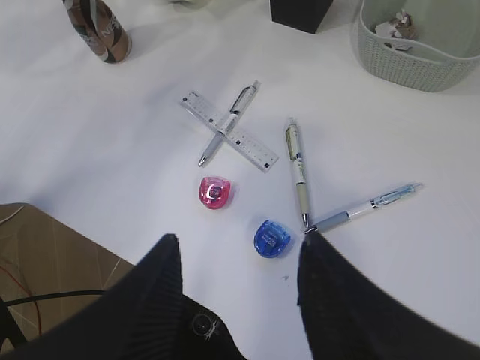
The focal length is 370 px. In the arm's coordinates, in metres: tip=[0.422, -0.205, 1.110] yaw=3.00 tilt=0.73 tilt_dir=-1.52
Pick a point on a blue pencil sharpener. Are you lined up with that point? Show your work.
Blue pencil sharpener: at (272, 238)
Spot straight below the gripper: (281, 264)
Offset right in the image ≈ -0.008 m
Offset up in the image ≈ 0.029 m
Image right, in the arm's axes = (cos(yaw), sin(yaw)) = (cos(3.00), sin(3.00)) = (-0.990, 0.141)
Image up, in the arm's axes = (-sin(yaw), cos(yaw)) = (-0.141, -0.990)
Move = offset right × image right + offset up × image up = -0.008 × (-0.990, 0.141) + 0.029 × (-0.141, -0.990) = (0.004, -0.030) m
Goal = tip + move = (0.422, -0.205) + (0.004, -0.030) = (0.426, -0.235) m
Length of the move = √(0.004² + (-0.030)²) = 0.030 m
Lined up (within 0.02 m)? 0.030 ≥ 0.02, so no
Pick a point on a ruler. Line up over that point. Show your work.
Ruler: at (238, 139)
Spot straight below the gripper: (281, 264)
Offset right in the image ≈ -0.051 m
Offset up in the image ≈ 0.164 m
Image right, in the arm's axes = (cos(yaw), sin(yaw)) = (cos(3.00), sin(3.00)) = (-0.990, 0.141)
Image up, in the arm's axes = (-sin(yaw), cos(yaw)) = (-0.141, -0.990)
Move = offset right × image right + offset up × image up = -0.051 × (-0.990, 0.141) + 0.164 × (-0.141, -0.990) = (0.027, -0.170) m
Goal = tip + move = (0.422, -0.205) + (0.027, -0.170) = (0.449, -0.375) m
Length of the move = √(0.027² + (-0.170)²) = 0.172 m
Lined up to begin with (within 0.02 m)? 0.172 ≥ 0.02, so no
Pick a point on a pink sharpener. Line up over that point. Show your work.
Pink sharpener: at (214, 191)
Spot straight below the gripper: (281, 264)
Offset right in the image ≈ -0.079 m
Offset up in the image ≈ 0.089 m
Image right, in the arm's axes = (cos(yaw), sin(yaw)) = (cos(3.00), sin(3.00)) = (-0.990, 0.141)
Image up, in the arm's axes = (-sin(yaw), cos(yaw)) = (-0.141, -0.990)
Move = offset right × image right + offset up × image up = -0.079 × (-0.990, 0.141) + 0.089 × (-0.141, -0.990) = (0.066, -0.099) m
Goal = tip + move = (0.422, -0.205) + (0.066, -0.099) = (0.488, -0.304) m
Length of the move = √(0.066² + (-0.099)²) = 0.119 m
Lined up to begin with (within 0.02 m)? 0.119 ≥ 0.02, so no
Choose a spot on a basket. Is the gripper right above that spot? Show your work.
Basket: at (433, 59)
Spot straight below the gripper: (281, 264)
Offset right in the image ≈ 0.180 m
Offset up in the image ≈ 0.214 m
Image right, in the arm's axes = (cos(yaw), sin(yaw)) = (cos(3.00), sin(3.00)) = (-0.990, 0.141)
Image up, in the arm's axes = (-sin(yaw), cos(yaw)) = (-0.141, -0.990)
Move = offset right × image right + offset up × image up = 0.180 × (-0.990, 0.141) + 0.214 × (-0.141, -0.990) = (-0.208, -0.186) m
Goal = tip + move = (0.422, -0.205) + (-0.208, -0.186) = (0.214, -0.391) m
Length of the move = √((-0.208)² + (-0.186)²) = 0.279 m
Lined up (within 0.02 m)? 0.279 ≥ 0.02, so no
